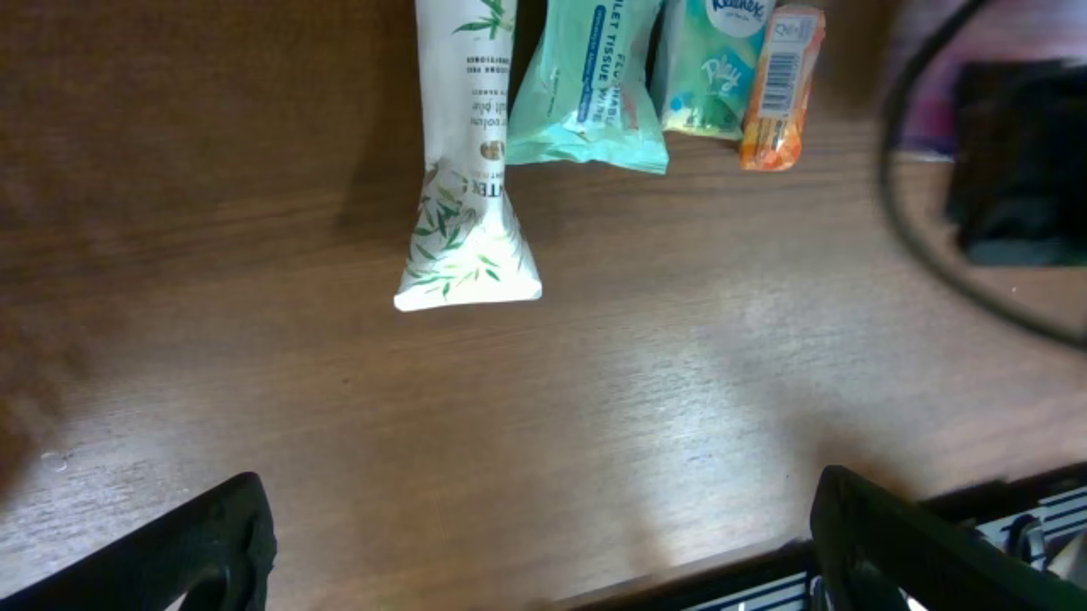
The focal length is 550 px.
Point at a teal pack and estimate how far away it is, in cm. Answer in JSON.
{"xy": [597, 85], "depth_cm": 24.9}
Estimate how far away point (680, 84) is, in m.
0.270
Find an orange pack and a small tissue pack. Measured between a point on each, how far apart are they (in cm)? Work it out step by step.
Orange pack: at (777, 92), depth ≈ 26.6 cm
Small tissue pack: at (722, 70), depth ≈ 27.0 cm
Gap in the image plane ≈ 2.8 cm
Depth gap = 27.0 - 26.6 = 0.4 cm
Straight-line distance = sqrt(gap in the image plane^2 + depth gap^2) = sqrt(2.8^2 + 0.4^2) = 2.8 cm
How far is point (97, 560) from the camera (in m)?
0.064
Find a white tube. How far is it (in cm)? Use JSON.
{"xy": [467, 151], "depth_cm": 23.9}
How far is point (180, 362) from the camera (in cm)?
28.5
